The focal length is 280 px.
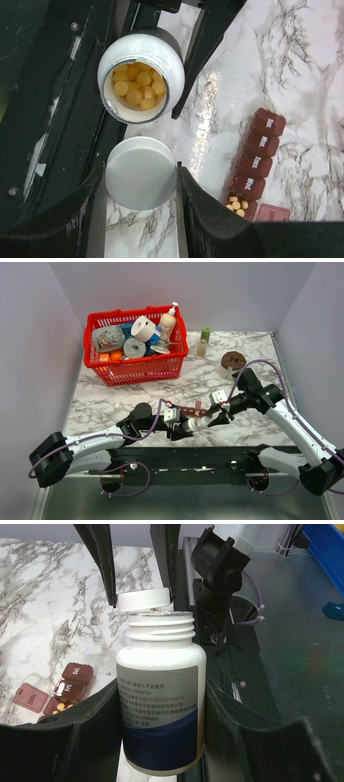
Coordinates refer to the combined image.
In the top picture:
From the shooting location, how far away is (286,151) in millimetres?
375

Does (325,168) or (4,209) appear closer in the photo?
(4,209)

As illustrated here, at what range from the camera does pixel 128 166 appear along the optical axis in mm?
138

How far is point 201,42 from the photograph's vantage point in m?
0.164

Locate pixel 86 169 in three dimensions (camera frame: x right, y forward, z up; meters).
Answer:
(-0.109, 0.344, -0.052)

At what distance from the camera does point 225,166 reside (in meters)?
0.361

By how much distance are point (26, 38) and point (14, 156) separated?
16.9cm

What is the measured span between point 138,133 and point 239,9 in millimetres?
232

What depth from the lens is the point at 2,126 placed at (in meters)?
0.341

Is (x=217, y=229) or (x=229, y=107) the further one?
(x=229, y=107)

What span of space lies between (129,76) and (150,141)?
4.0 centimetres

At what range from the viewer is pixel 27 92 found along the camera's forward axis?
356 millimetres

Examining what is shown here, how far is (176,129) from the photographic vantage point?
1.203 feet

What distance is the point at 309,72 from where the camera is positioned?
41.0 centimetres

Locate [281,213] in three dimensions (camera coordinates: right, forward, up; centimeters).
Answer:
(11.9, 30.5, -9.3)

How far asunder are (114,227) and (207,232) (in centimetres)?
28.8
